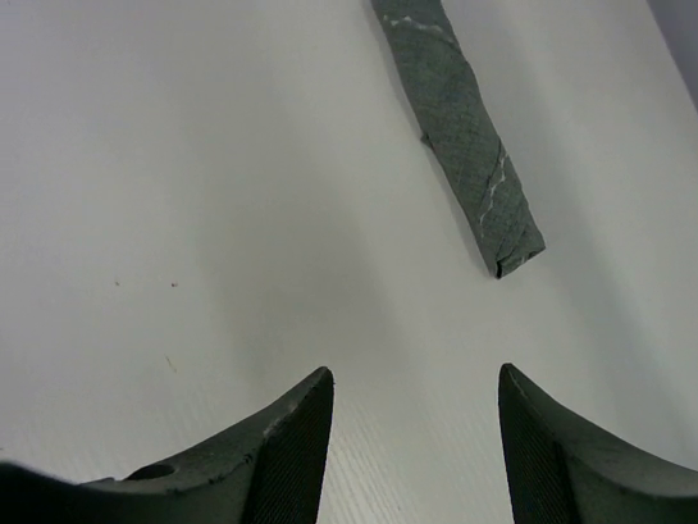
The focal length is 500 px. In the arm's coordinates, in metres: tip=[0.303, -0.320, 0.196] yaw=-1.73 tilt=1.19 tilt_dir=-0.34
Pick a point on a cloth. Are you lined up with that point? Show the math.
Cloth: at (437, 76)
Going straight down, the gripper lands at: (293, 412)
Error right in the image ≈ 0.080 m
Error up in the image ≈ 0.240 m
Image right, in the arm's axes = (cos(yaw), sin(yaw)) = (cos(-1.73), sin(-1.73)) = (-0.159, -0.987)
Image up, in the arm's axes = (-sin(yaw), cos(yaw)) = (0.987, -0.159)
Move = error right × image right + error up × image up = 0.080 × (-0.159, -0.987) + 0.240 × (0.987, -0.159) = (0.224, -0.117) m
Goal = tip + move = (0.303, -0.320) + (0.224, -0.117) = (0.527, -0.437) m
Distance to move = √(0.224² + (-0.117)²) = 0.253 m
Lined up (within 0.02 m)? 0.253 ≥ 0.02, so no
